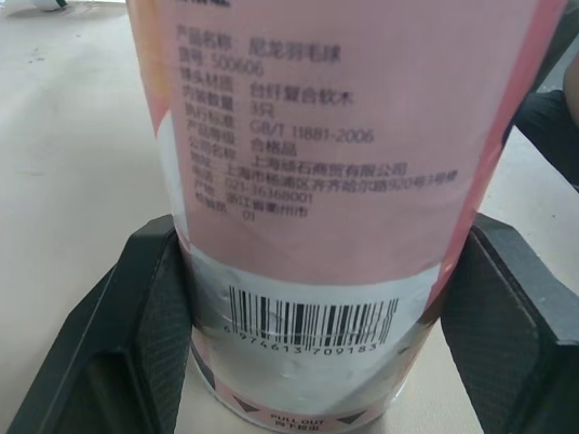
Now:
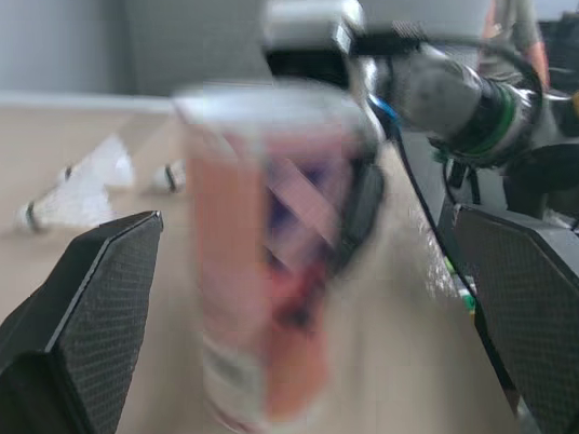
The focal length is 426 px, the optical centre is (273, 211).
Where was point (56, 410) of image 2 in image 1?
on the gripper
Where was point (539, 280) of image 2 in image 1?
on the gripper
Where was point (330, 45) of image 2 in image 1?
out of view
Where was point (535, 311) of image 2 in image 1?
on the gripper
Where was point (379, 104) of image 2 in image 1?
out of view
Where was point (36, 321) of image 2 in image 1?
on the gripper
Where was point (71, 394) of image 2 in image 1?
on the gripper
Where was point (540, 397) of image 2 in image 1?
on the gripper
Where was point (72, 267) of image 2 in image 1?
on the gripper
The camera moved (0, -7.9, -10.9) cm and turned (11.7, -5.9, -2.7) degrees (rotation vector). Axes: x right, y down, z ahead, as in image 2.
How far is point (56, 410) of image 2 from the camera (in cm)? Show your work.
Match in image 1: it moves with the camera, so can't triangulate
Depth: about 6.0 cm
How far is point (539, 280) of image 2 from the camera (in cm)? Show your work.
Match in image 1: it moves with the camera, so can't triangulate
Depth: about 7.0 cm
